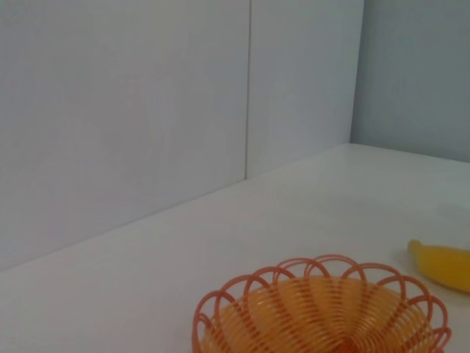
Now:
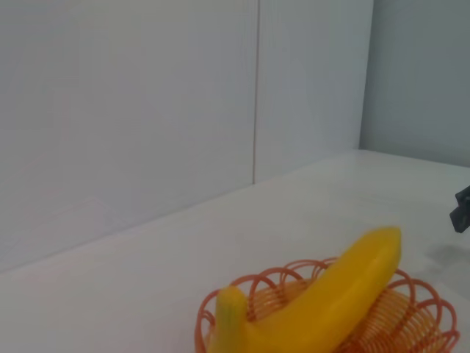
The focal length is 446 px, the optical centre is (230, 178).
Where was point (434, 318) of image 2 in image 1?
[425, 314]
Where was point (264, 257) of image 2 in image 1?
[257, 254]
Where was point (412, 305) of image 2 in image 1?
[403, 302]
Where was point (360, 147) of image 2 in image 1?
[351, 141]
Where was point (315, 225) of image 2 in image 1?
[307, 221]
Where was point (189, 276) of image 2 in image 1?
[182, 274]
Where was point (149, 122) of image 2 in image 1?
[140, 120]
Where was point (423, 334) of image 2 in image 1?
[414, 331]
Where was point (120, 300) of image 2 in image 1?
[114, 300]
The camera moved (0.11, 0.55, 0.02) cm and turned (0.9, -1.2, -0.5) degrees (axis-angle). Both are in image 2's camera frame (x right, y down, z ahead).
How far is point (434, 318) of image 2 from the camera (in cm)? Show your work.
In image 1: (425, 314)
Lens distortion: small
Without the rotation = (425, 314) rotated by (-0.9, 1.2, 0.5) degrees = (436, 325)
Disparity in y = 325 - 318 = 7 px, too small to triangulate
Depth ≈ 31.8 cm
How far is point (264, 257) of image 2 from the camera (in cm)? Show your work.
In image 1: (257, 254)
Lens distortion: small
Without the rotation = (257, 254) rotated by (-0.9, 1.2, 0.5) degrees = (266, 262)
Disparity in y = 262 - 257 = 5 px, too small to triangulate
Depth ≈ 46.1 cm
